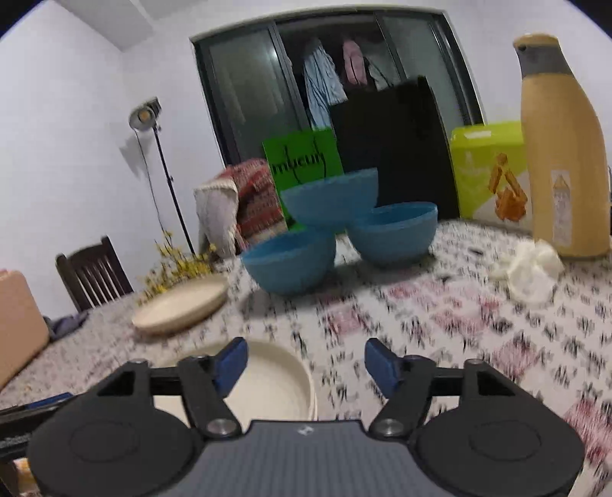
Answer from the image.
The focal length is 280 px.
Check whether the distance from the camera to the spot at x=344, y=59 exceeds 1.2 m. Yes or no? yes
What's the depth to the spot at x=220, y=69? 1.76 m
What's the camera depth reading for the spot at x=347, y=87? 2.39 m
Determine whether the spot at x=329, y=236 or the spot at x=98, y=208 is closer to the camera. the spot at x=329, y=236
